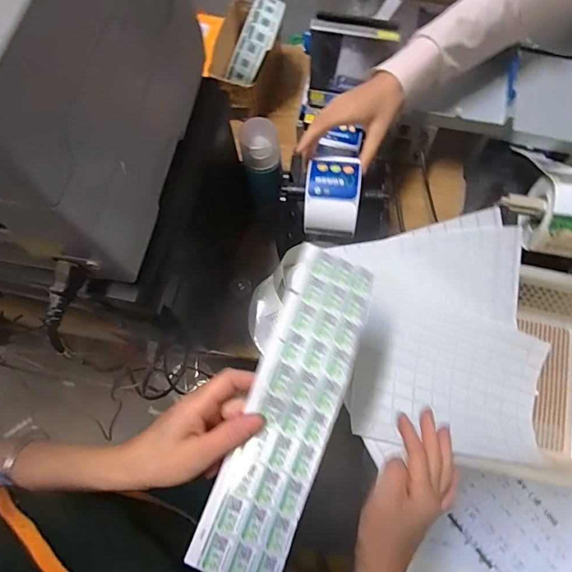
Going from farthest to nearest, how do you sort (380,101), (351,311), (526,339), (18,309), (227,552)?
(18,309), (526,339), (380,101), (351,311), (227,552)

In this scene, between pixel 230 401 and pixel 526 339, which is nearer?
pixel 230 401

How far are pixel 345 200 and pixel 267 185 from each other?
180 millimetres

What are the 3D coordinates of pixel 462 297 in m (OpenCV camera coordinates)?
(0.238, 0.016, 0.534)

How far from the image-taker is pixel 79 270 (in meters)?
0.342

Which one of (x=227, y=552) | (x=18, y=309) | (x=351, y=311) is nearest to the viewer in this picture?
(x=227, y=552)

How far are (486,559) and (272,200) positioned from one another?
0.770 metres

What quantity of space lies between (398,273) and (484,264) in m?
0.114

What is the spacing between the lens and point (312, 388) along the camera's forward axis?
1.095 ft

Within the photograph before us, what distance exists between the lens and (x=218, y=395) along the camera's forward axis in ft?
1.085

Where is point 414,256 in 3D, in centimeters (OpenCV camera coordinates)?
(16.9, -3.7, 52.4)

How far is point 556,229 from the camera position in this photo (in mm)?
473

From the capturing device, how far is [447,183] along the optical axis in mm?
681

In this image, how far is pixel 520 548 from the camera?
0.724m

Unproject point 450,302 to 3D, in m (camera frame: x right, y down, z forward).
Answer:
(0.221, 0.022, 0.532)

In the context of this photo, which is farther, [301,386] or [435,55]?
[435,55]

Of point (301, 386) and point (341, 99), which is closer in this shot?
point (301, 386)

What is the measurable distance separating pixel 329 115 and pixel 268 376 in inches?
12.73

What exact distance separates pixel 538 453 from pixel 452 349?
0.599 ft

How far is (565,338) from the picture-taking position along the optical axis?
580mm

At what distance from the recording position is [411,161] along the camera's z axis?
0.668 m

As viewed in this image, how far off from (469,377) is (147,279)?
1.390ft

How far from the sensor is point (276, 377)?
335 mm
